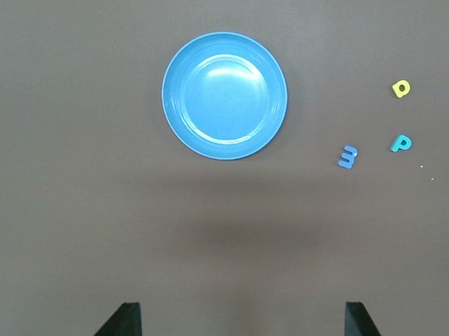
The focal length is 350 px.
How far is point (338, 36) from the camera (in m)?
0.548
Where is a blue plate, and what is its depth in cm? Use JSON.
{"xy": [224, 88], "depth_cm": 56.2}
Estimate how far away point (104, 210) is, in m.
0.612
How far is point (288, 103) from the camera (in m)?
0.572
